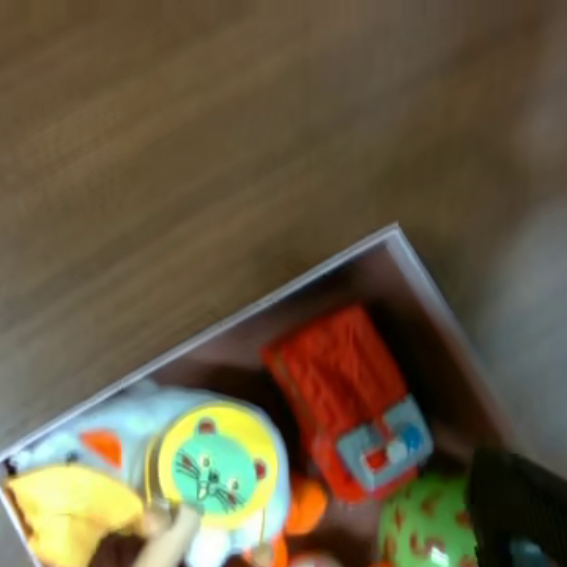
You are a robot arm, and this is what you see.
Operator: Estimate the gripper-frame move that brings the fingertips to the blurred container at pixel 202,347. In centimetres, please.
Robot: left 1.2, then down 8.7, then forward 17.3
